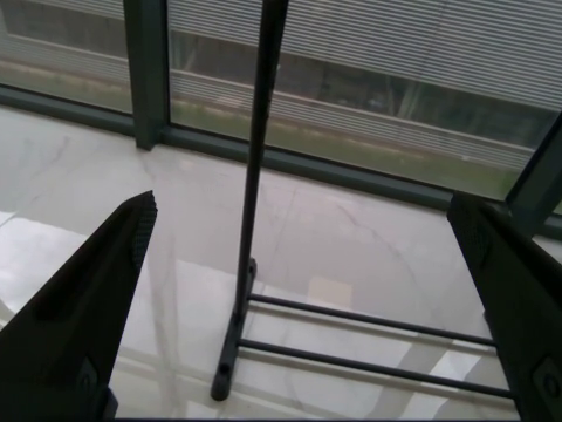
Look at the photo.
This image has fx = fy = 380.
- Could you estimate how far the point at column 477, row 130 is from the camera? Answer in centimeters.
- 140.2 cm
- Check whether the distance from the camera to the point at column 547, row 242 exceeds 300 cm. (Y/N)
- N
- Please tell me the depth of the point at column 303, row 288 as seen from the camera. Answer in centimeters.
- 108.0 cm
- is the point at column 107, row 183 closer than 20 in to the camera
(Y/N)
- N
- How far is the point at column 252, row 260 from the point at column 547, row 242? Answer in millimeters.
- 1121 mm
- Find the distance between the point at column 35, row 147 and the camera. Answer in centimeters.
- 137.6 cm
